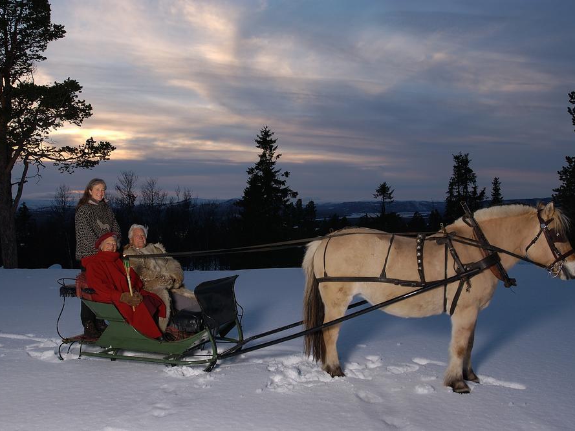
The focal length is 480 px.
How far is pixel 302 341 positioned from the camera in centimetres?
574

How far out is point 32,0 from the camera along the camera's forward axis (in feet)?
50.0

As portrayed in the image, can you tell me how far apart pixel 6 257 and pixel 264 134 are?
68.9ft

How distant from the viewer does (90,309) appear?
496 cm

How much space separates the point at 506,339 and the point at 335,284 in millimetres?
2787

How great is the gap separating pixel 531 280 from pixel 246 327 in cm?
752

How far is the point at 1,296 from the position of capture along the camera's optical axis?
347 inches

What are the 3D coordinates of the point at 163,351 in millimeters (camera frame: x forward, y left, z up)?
(4533, 1182, -1305)

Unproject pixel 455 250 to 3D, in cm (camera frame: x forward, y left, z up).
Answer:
(430, -151, -31)

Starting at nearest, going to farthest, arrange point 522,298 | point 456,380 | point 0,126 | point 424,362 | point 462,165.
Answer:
point 456,380, point 424,362, point 522,298, point 0,126, point 462,165

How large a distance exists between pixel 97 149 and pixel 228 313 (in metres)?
13.3

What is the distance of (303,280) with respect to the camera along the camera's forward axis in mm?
11068

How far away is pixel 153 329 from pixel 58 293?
219 inches

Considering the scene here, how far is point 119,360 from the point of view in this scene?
4949mm

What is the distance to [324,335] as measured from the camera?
14.8ft

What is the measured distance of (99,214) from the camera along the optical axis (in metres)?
5.18

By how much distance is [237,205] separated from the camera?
32.7m

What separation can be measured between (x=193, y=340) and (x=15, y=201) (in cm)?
1405

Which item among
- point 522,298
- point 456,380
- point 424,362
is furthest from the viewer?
point 522,298

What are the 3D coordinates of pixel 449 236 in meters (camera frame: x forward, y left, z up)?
(4.28, -1.45, -0.19)

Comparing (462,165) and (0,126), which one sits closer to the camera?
(0,126)

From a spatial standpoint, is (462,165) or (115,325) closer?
(115,325)

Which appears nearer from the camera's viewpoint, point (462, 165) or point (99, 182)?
point (99, 182)
